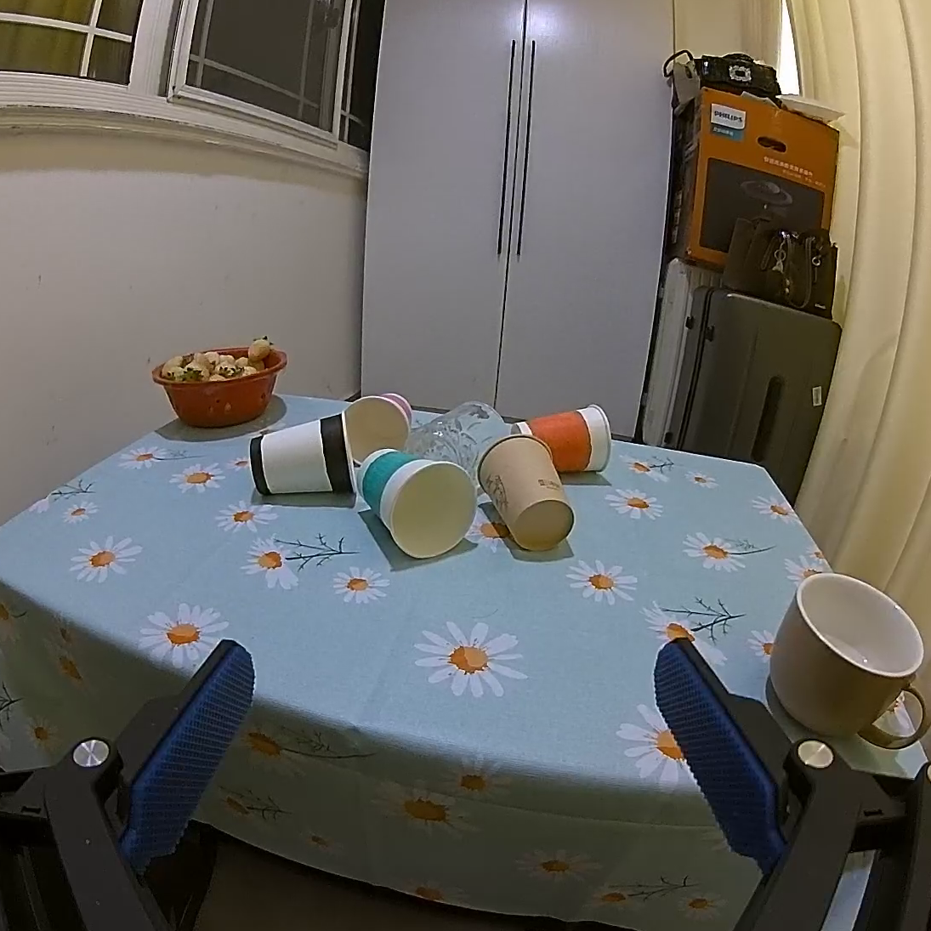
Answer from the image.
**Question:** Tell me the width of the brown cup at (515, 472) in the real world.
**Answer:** 5.7 centimeters.

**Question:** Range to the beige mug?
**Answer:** 20.4 centimeters.

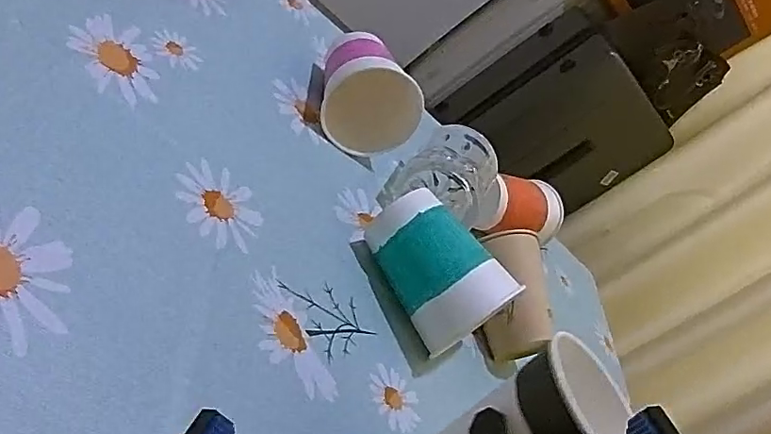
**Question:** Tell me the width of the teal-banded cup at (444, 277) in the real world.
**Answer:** 6.0 centimeters.

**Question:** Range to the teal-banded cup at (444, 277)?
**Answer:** 34.3 centimeters.

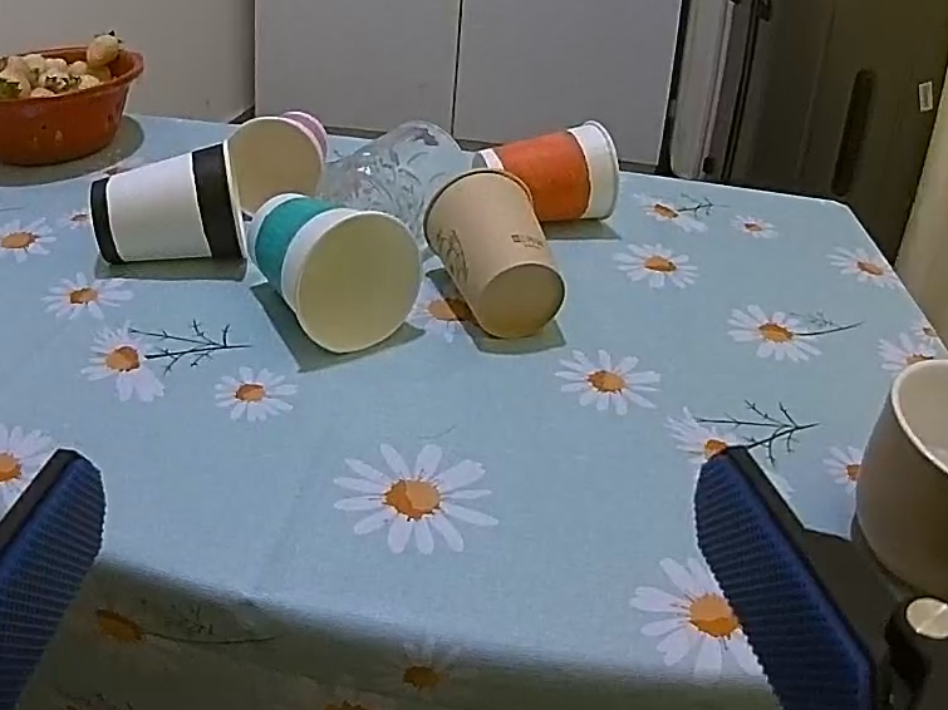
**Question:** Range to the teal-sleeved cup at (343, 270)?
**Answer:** 38.5 centimeters.

